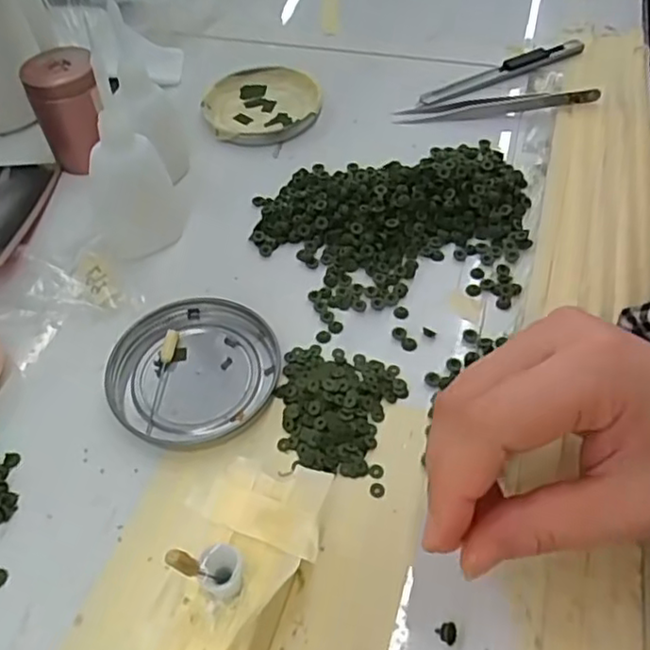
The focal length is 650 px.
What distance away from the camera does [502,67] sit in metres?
0.45

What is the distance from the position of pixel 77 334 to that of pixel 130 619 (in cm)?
13.9

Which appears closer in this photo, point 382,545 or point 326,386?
point 382,545

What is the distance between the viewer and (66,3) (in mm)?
441

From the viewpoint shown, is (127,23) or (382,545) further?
(127,23)

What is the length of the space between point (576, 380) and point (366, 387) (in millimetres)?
116

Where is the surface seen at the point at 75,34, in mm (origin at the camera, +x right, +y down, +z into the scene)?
(-175, -204, 442)

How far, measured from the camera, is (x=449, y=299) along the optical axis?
33.3 cm

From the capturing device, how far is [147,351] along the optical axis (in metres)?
0.32

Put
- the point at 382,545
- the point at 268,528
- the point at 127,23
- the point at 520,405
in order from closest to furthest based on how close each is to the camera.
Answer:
the point at 520,405, the point at 268,528, the point at 382,545, the point at 127,23

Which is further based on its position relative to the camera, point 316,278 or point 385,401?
point 316,278

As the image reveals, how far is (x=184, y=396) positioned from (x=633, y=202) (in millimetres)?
269

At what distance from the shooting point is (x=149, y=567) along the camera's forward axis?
0.834 ft

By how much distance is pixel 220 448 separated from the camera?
0.935 feet

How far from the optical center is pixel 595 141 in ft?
1.31

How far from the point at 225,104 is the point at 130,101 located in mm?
105

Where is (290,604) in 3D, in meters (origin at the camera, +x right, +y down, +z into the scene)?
(-0.013, 0.102, 0.245)

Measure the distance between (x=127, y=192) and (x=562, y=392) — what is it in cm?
23.5

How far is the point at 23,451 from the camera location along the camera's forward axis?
0.29 m

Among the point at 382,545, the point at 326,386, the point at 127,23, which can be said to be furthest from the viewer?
the point at 127,23

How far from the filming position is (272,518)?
0.23 m

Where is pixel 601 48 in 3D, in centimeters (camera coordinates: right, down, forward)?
(19.8, -19.9, 47.0)

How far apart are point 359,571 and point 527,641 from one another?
0.06 meters
